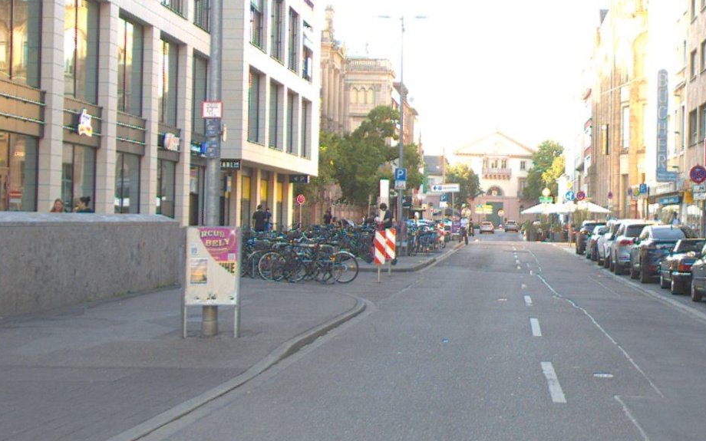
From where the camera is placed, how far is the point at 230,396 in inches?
452

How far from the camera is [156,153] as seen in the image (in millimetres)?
48090

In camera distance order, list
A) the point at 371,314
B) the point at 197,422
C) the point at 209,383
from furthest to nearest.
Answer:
the point at 371,314, the point at 209,383, the point at 197,422

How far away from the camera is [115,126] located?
43.1 meters

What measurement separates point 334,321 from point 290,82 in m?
50.6

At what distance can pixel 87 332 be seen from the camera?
1643cm

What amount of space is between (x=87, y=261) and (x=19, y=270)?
2614 mm

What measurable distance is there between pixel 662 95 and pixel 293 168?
68.5 ft

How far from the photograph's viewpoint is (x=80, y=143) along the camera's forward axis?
3994 centimetres

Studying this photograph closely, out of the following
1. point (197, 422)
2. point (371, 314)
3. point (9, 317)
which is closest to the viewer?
point (197, 422)

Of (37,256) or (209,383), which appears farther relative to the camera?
(37,256)

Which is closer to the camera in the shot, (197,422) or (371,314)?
(197,422)

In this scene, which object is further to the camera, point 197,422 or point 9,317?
point 9,317

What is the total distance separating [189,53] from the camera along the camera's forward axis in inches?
2066

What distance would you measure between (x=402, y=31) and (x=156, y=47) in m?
9.32

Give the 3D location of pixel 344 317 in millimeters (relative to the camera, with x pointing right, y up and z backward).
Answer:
(-119, -1473, -19882)

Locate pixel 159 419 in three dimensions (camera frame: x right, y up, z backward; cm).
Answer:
(-152, -150, -1010)

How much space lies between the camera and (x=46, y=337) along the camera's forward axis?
15781 millimetres

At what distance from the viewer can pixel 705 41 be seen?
190ft

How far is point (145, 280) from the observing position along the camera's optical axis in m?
23.1

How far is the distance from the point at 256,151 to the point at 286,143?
24.9ft

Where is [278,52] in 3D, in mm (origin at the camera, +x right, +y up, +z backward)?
(-3985, 8610, -67369)

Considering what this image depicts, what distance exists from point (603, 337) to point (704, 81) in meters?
43.1
